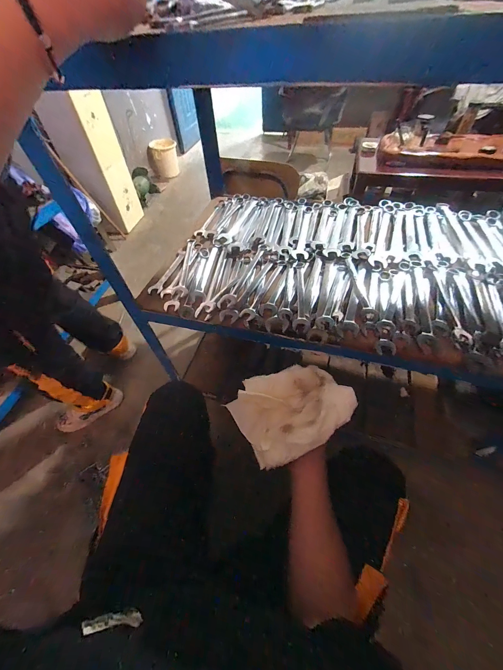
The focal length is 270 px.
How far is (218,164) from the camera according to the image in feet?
3.118

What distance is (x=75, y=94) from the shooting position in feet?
4.932

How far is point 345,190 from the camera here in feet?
5.949

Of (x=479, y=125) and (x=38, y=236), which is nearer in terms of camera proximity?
(x=38, y=236)

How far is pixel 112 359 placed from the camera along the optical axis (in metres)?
1.278

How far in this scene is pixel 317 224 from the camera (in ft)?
2.713

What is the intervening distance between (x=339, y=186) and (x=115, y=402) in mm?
1855

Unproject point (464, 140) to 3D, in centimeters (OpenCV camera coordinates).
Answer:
(118.4, -108.3, 151.0)

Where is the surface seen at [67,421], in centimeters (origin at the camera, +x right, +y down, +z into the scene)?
(-76.5, 35.8, 112.7)

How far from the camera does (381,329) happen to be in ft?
1.864

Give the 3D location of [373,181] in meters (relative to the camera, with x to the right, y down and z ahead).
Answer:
(0.735, -0.925, 1.636)

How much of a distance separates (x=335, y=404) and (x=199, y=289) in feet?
1.386

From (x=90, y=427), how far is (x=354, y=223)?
1.263m

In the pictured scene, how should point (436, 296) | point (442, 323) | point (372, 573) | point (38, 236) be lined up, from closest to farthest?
point (372, 573), point (442, 323), point (436, 296), point (38, 236)

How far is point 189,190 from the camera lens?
7.900 ft

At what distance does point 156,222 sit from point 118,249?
398mm

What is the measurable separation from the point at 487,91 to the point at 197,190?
211.2cm

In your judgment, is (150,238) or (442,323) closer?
(442,323)

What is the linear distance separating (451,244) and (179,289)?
71.7 cm

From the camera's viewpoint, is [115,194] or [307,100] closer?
[115,194]

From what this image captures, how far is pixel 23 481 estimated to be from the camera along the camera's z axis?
3.348ft

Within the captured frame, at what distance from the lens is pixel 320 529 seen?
44.4 cm

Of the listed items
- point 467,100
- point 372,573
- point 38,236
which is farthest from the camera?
point 467,100
